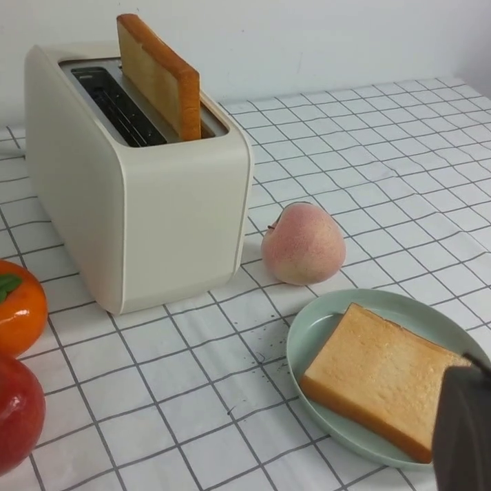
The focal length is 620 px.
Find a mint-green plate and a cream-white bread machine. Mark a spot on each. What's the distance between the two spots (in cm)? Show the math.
Mint-green plate: at (312, 321), depth ≈ 57.5 cm
Cream-white bread machine: at (140, 203), depth ≈ 45.2 cm
Offset across the image ≈ 17.2 cm
Depth offset = 57.5 - 45.2 = 12.3 cm
Straight-line distance = √(offset across the image² + depth offset²) = √(17.2² + 12.3²) = 21.1 cm
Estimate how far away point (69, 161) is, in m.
0.51
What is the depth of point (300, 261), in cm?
56.7
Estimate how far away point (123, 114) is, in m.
0.49
